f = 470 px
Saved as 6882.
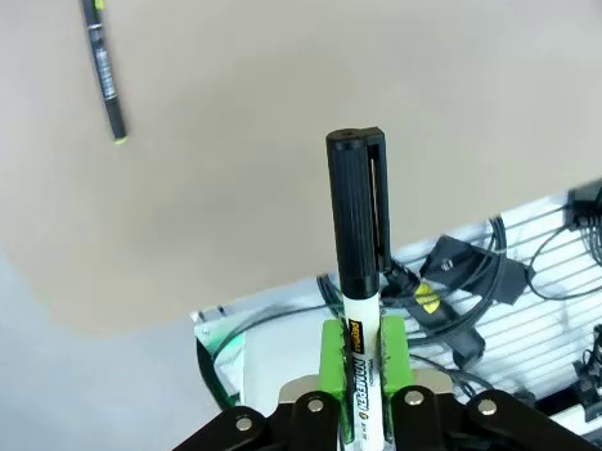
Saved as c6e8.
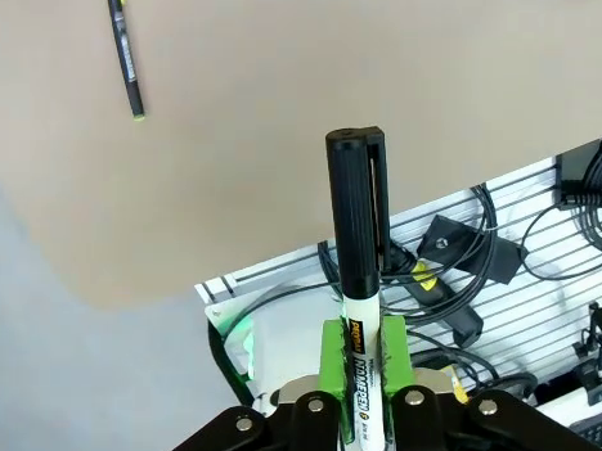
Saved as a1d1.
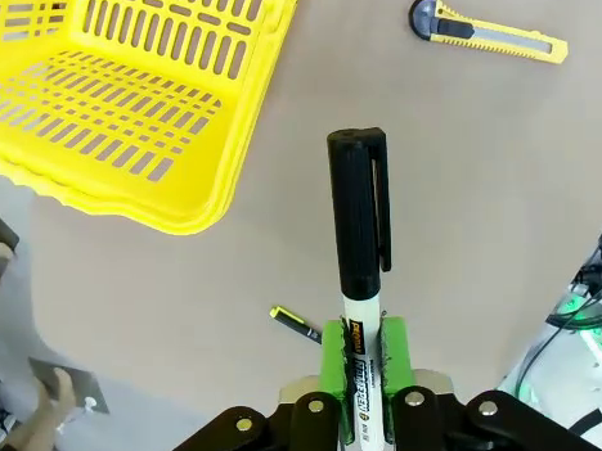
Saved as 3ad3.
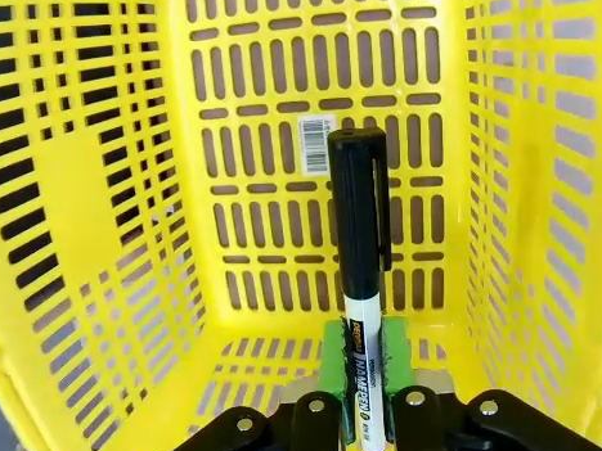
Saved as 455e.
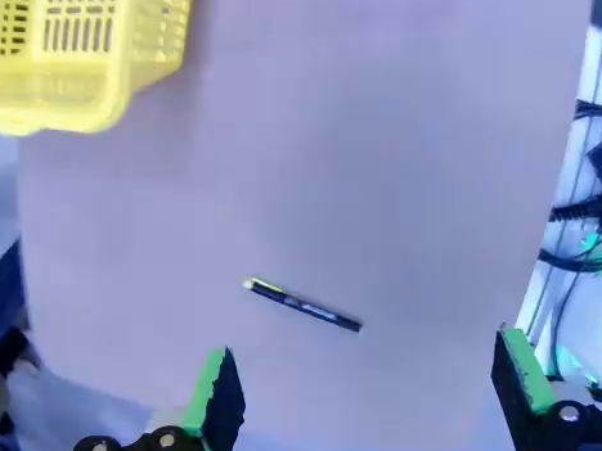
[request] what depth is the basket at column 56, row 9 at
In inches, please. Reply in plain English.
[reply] 16.3 inches from the camera.
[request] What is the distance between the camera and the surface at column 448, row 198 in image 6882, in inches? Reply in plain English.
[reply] It's 13.8 inches away.
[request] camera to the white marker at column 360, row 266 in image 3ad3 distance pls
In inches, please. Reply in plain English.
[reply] I'd estimate 5.0 inches.
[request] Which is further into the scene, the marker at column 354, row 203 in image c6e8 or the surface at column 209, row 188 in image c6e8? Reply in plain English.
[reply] I think the surface at column 209, row 188 in image c6e8.
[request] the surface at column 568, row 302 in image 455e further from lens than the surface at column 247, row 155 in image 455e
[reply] Yes.
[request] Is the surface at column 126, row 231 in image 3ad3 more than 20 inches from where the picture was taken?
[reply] No.
